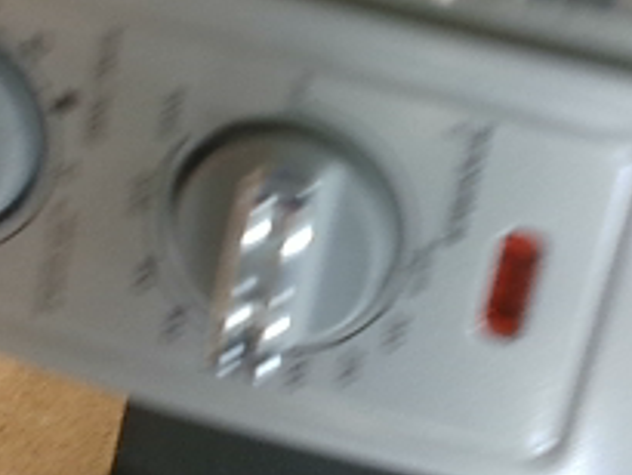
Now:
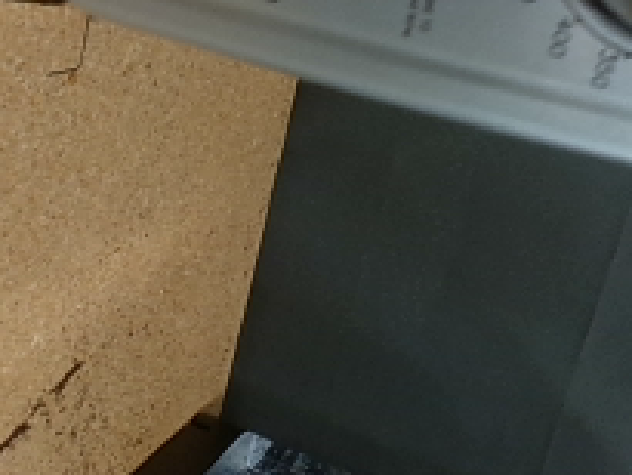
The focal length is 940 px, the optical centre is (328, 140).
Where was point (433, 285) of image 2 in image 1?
hidden
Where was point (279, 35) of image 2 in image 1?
out of view
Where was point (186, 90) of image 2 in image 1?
hidden
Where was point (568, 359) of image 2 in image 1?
hidden
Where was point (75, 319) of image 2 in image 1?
out of view
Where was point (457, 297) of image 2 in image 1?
hidden
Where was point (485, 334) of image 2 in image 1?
hidden
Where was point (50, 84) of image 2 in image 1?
out of view
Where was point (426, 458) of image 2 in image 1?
out of view
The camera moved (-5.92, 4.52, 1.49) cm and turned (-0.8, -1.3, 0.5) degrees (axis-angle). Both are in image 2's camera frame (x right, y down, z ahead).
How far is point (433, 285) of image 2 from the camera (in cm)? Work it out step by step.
In image 1: hidden, so can't triangulate
Depth ≈ 53.4 cm
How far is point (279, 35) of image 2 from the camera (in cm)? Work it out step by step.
In image 1: out of view, so can't triangulate
Depth ≈ 15.8 cm
